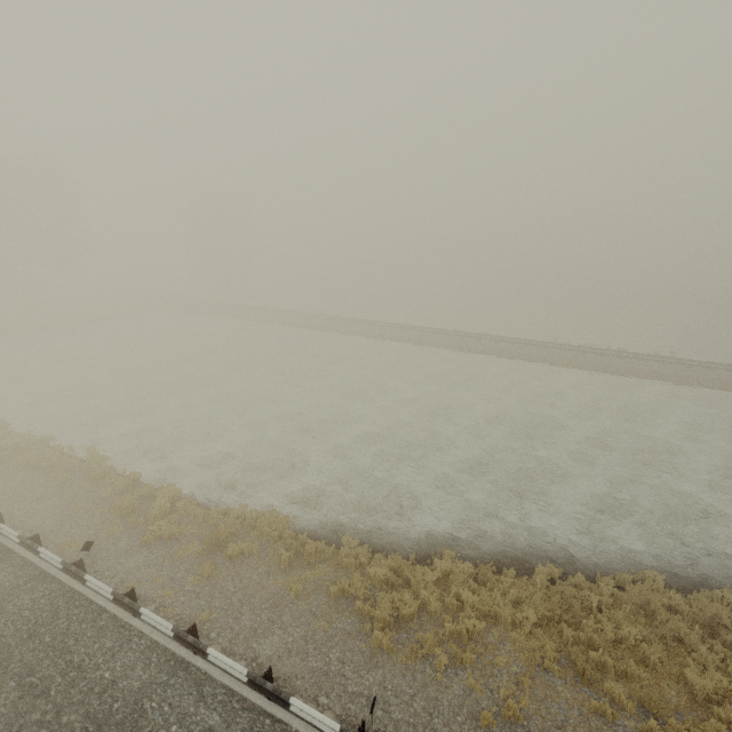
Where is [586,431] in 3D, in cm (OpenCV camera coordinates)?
(1190, 355, 1978)

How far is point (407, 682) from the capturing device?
25.6 ft

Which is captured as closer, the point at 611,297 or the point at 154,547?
the point at 154,547

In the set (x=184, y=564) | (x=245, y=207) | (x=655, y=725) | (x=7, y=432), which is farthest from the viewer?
(x=245, y=207)

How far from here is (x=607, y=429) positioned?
20.1 metres

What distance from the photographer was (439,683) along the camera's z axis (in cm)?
781

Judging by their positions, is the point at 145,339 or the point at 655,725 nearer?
the point at 655,725

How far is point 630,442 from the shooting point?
1881 cm

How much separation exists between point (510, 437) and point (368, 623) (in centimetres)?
1277

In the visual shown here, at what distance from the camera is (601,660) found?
326 inches

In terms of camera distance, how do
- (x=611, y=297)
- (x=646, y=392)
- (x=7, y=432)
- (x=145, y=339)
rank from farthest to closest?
(x=611, y=297), (x=145, y=339), (x=646, y=392), (x=7, y=432)

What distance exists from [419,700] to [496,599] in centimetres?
318

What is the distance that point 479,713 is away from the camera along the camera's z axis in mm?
7332

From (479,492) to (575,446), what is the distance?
275 inches

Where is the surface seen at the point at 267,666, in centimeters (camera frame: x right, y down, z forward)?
(-217, 659, 803)

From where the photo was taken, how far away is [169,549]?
1098 cm

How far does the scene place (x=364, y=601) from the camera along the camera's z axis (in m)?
9.58

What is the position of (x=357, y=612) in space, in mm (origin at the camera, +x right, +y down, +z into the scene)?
(-217, 6229, 9250)

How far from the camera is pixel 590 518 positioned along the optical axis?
13.3 m

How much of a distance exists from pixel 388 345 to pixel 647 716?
30.2 m

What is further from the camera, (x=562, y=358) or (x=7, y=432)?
(x=562, y=358)
